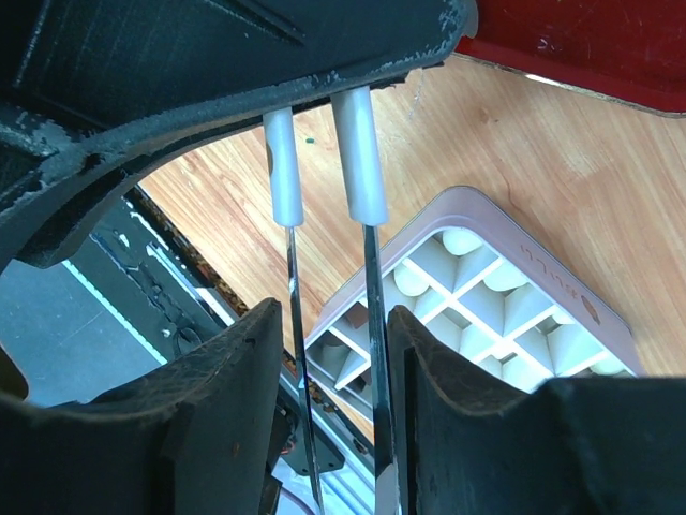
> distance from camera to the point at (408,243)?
29.1 cm.
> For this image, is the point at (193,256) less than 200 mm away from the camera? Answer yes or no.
No.
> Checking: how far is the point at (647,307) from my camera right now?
31.3 cm.
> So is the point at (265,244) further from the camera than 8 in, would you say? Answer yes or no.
Yes.
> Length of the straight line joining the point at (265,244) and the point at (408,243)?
14.0 cm.
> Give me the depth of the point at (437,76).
27.7 cm.
